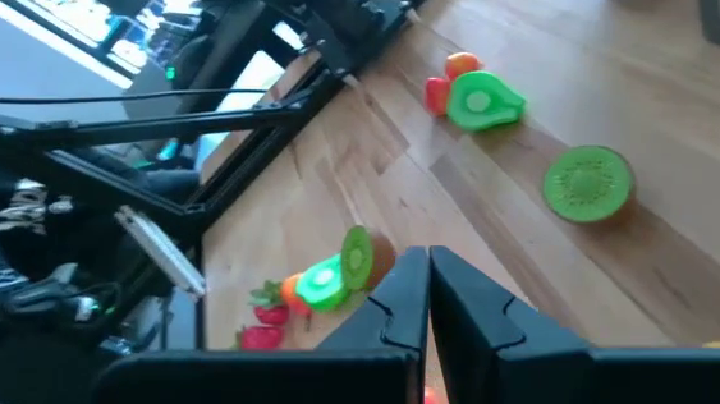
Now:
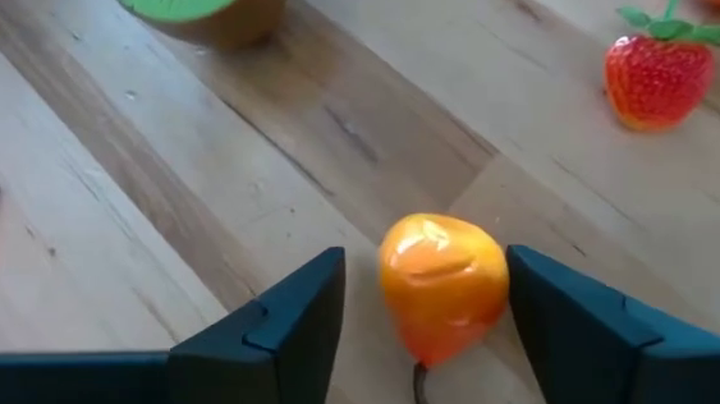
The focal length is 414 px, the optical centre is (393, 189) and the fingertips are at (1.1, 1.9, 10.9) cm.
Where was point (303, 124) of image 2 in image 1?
[638, 276]
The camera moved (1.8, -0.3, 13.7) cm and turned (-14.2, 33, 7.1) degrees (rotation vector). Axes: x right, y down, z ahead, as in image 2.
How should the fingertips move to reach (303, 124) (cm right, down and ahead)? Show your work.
In image 1: (638, 276)
Lens distortion: small
Corrected for the turn = (638, 276) rotated by (14.2, -33, -7.1) degrees = (375, 152)
Parallax in x = 375 - 303 = 72 px
Pixels from centre = 375 - 393 = -18 px
Depth = (focal length × move right - pixels from centre × move ahead) / parallax = (414 × 1.8 - (-18) × 13.7) / 72 = (745.2 - (-246.6)) / 72 = 991.8 / 72 = 13.8 cm
Right of the camera = (x - centre x) × depth / focal length = (303 - 393) × 13.8 / 414 = -3.0 cm
Down from the camera = (y - centre y) × depth / focal length = (124 - 189) × 13.8 / 414 = -2.2 cm
From the fingertips = (right, down, depth) - fingertips = (-3.0, -2.2, 13.8) - (1.1, 1.9, 10.9) = (-4.1, -4.1, 2.9) cm
If I closed now, would that point be between the fingertips? no
